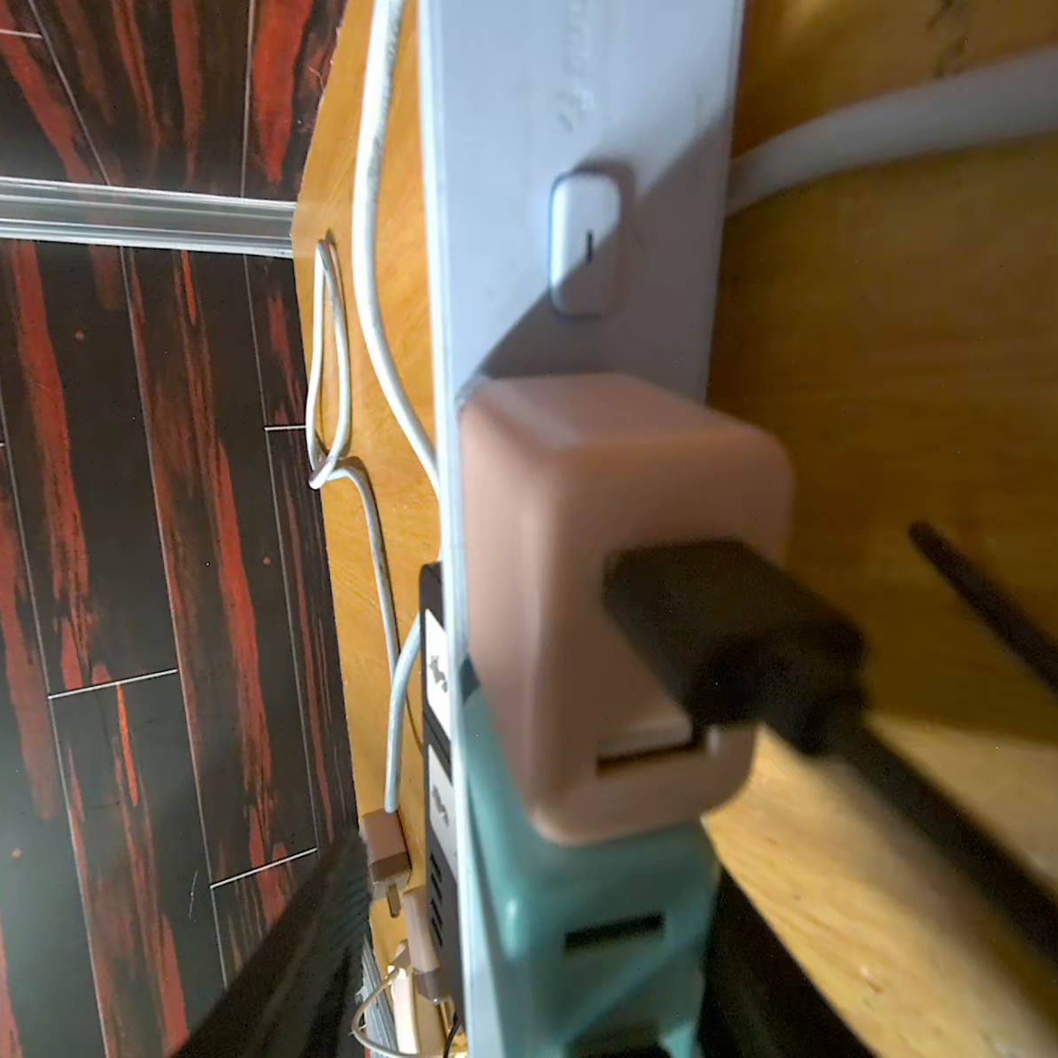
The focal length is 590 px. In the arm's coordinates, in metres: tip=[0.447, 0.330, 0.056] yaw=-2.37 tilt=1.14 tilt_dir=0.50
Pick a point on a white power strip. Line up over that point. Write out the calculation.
White power strip: at (558, 111)
Going straight down, the gripper lands at: (745, 786)
Offset right in the picture ~ -0.001 m
Offset up in the picture ~ 0.101 m
Picture right, in the arm's axes = (cos(yaw), sin(yaw)) = (cos(-2.37), sin(-2.37)) = (-0.717, -0.697)
Picture up, in the arm's axes = (-sin(yaw), cos(yaw)) = (0.697, -0.717)
Move = offset right * picture right + offset up * picture up = -0.001 * (-0.717, -0.697) + 0.101 * (0.697, -0.717) = (0.071, -0.072) m
Target = tip + move = (0.447, 0.330) + (0.071, -0.072) = (0.518, 0.258) m
Length of the move = sqrt(0.071**2 + (-0.072)**2) = 0.101 m
Lined up before the move (within 0.02 m)? 0.101 >= 0.02, so no
